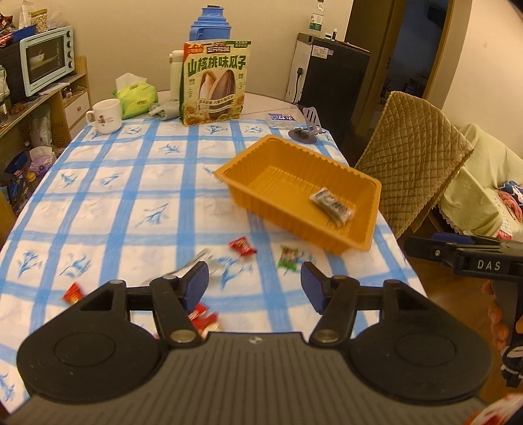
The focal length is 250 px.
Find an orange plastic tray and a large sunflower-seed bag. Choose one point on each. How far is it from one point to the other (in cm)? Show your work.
Orange plastic tray: at (365, 182), depth: about 47.7 cm
Large sunflower-seed bag: at (214, 83), depth: about 60.8 cm
Offset in the image plane: about 45.1 cm
Depth offset = 60.8 - 47.7 = 13.1 cm
Straight-line distance = sqrt(offset in the image plane^2 + depth offset^2) = sqrt(45.1^2 + 13.1^2) = 47.0 cm
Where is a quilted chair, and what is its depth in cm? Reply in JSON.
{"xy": [412, 153], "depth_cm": 78.8}
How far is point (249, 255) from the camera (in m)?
0.366
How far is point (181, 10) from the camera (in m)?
0.932
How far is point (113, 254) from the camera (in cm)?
33.0
